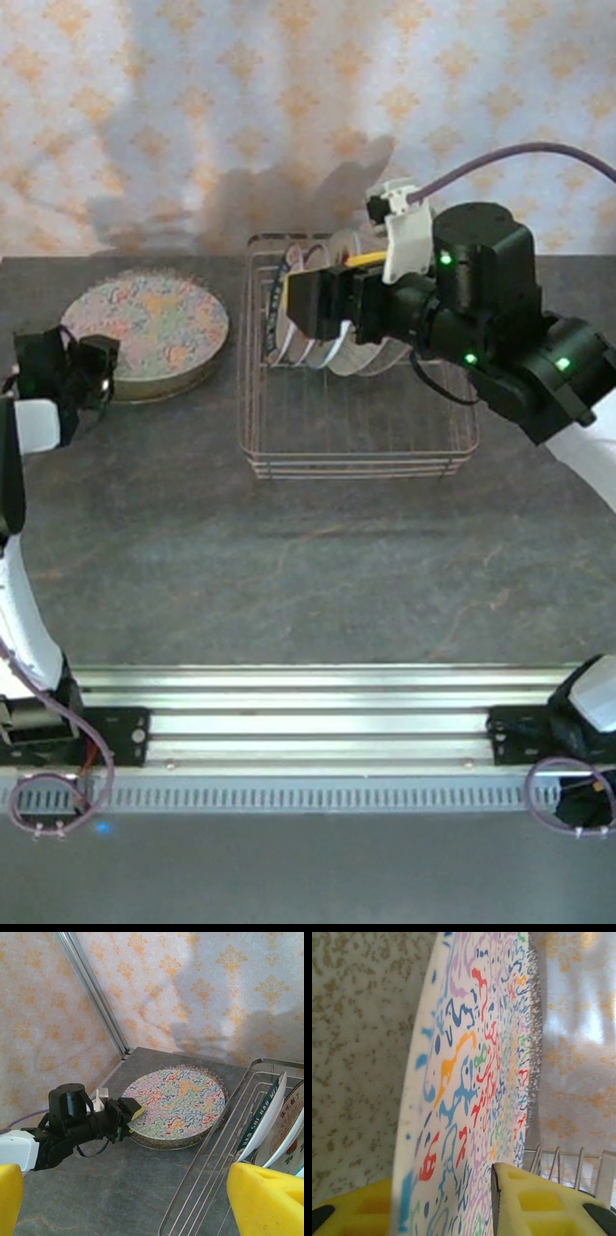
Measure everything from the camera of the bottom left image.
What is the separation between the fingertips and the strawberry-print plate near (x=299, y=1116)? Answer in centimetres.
33.1
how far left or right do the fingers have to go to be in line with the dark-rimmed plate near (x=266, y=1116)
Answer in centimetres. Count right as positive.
+20.1
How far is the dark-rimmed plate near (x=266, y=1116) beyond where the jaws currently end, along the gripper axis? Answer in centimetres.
22.4
